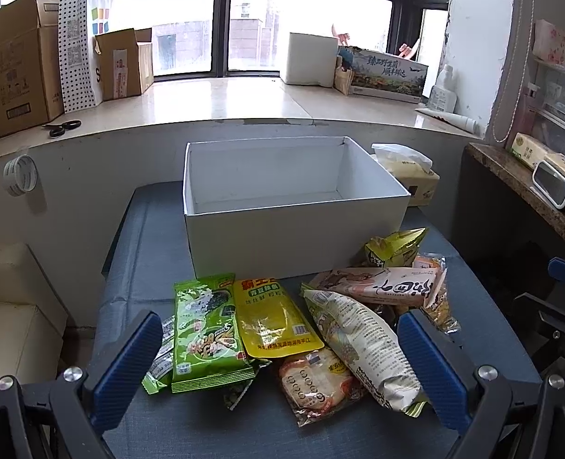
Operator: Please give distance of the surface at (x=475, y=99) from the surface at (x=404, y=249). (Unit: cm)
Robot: ~69.0 centimetres
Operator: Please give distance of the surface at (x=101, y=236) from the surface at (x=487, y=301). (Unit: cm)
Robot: ~82.2 centimetres
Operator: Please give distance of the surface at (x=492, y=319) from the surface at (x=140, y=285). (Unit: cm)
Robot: ~52.3 centimetres
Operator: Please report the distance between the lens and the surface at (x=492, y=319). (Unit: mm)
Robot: ~337 millimetres
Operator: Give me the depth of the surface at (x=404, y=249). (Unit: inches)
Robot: ~13.5 inches
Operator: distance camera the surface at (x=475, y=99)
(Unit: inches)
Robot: ~26.1 inches
